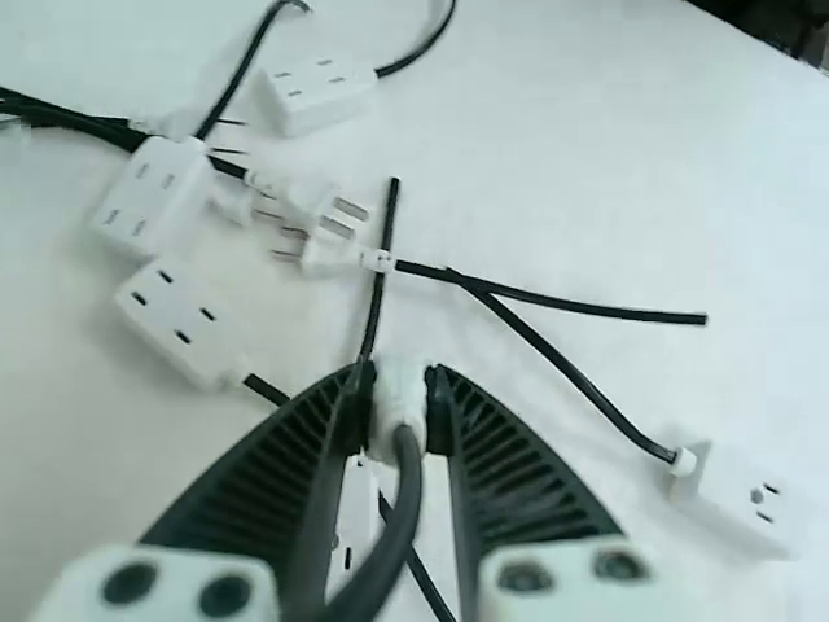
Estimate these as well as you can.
A grasp on the white plug seen at (729, 493) requires a jaw opening of about 3 cm.
